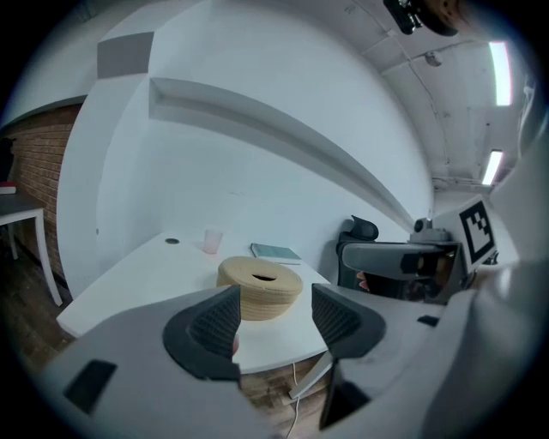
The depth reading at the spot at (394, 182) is 1033 mm.
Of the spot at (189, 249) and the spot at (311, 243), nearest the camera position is the spot at (189, 249).
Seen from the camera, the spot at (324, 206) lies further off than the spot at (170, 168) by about 386 mm.
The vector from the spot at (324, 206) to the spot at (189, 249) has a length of 869 mm.
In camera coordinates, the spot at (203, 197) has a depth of 612 mm.
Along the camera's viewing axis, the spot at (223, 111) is 565 mm out.
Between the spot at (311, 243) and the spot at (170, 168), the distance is 990 mm.
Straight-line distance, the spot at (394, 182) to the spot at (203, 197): 1656 mm.
